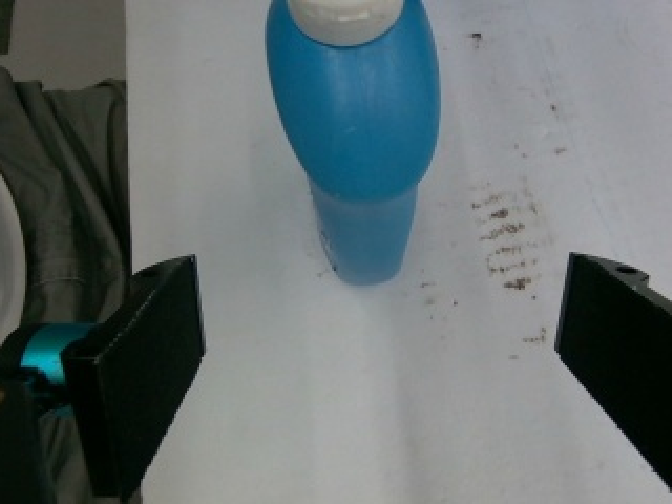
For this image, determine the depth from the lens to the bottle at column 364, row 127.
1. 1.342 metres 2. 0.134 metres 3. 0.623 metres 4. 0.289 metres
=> 2
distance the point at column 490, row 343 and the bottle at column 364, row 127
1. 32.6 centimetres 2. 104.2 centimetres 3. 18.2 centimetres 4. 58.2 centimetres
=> 3
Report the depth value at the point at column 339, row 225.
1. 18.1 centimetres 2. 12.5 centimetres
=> 1
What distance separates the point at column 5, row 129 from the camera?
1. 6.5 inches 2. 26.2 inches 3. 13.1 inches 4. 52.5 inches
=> 3
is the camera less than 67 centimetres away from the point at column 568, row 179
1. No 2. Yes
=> 2
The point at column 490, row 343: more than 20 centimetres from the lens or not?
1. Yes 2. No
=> 1
